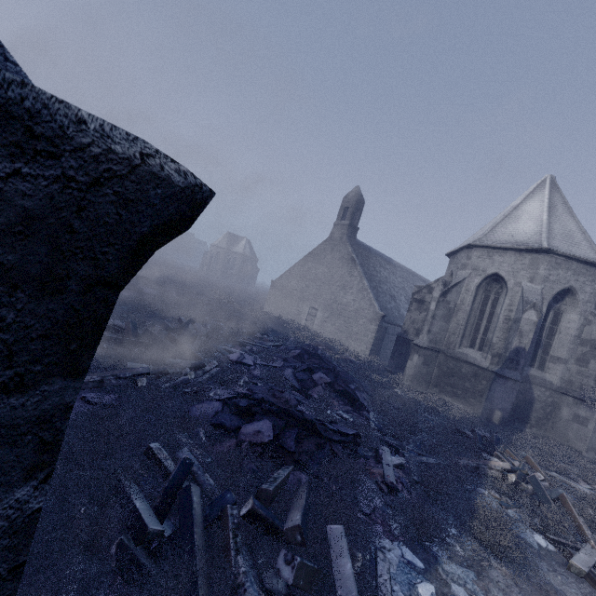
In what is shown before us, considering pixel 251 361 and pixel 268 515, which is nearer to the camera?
pixel 268 515

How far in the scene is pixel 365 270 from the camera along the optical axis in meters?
24.0

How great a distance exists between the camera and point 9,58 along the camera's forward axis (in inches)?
27.3

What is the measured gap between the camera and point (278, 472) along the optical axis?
176 inches

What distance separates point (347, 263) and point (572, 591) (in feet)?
68.3

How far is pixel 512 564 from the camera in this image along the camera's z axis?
4.39m

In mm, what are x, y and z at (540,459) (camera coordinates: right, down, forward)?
(7536, 5019, 9258)

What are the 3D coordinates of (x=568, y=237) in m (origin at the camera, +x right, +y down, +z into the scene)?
(11.55, -2.60, 12.72)

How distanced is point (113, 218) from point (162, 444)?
176 inches

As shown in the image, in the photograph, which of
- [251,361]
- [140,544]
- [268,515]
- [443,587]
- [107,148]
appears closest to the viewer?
[107,148]

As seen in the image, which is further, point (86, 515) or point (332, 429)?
point (332, 429)

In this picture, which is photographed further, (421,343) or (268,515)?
(421,343)

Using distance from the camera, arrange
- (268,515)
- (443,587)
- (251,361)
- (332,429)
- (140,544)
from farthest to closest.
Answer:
(251,361), (332,429), (443,587), (268,515), (140,544)

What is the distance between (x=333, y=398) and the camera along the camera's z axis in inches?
340

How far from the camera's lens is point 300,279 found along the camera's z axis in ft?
91.0

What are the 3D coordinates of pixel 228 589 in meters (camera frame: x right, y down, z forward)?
(-0.58, 2.44, 2.49)

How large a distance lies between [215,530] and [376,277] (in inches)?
911

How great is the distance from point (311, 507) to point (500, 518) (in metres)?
3.57

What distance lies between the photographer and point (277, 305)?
96.0 ft

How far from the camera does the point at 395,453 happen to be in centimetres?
712

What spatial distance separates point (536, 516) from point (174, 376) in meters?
8.02

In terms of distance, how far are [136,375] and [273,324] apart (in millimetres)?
17026

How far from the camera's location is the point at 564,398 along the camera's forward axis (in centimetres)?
1196
